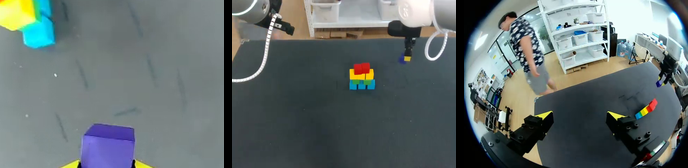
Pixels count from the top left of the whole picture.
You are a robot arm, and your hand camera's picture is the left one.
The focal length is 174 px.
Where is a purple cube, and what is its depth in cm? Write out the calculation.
Location: (108, 151)
Edge pixels: (81, 151), (133, 157)
Span in pixels = sqrt((133 - 81)^2 + (157 - 151)^2) = 52 px
Physical span: about 2.9 cm
Distance from the camera = focal length * physical span / span in pixels = 174 * 2.9 / 52 = 9.7 cm
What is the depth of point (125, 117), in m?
0.214
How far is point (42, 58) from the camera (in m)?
0.209
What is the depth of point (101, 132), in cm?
10.1
